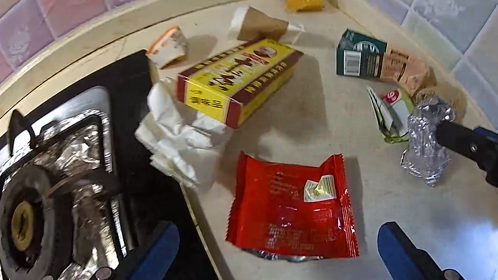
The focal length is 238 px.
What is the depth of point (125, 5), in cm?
22.8
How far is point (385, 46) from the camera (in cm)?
22.9
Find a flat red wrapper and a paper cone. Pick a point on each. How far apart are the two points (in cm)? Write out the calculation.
Flat red wrapper: pixel (292, 200), depth: about 17.4 cm
Paper cone: pixel (261, 23), depth: about 22.4 cm
Difference in the image plane: about 17.5 cm
Depth difference = 22.4 - 17.4 = 5.0 cm
Straight-line distance = sqrt(difference in the image plane^2 + depth difference^2) = sqrt(17.5^2 + 5.0^2) = 18.2 cm
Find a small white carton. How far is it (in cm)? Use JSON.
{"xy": [169, 46], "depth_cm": 20.6}
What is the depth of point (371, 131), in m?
0.219
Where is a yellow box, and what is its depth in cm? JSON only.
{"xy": [238, 81], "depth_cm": 16.1}
